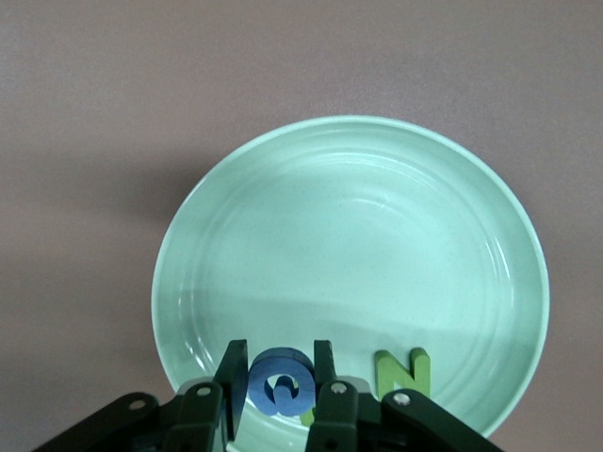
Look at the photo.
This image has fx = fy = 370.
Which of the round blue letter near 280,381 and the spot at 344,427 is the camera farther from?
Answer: the round blue letter near 280,381
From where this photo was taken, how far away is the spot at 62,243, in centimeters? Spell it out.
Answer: twenty centimetres
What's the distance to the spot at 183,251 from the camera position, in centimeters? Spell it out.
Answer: nineteen centimetres
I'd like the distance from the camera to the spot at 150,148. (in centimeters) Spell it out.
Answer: nineteen centimetres
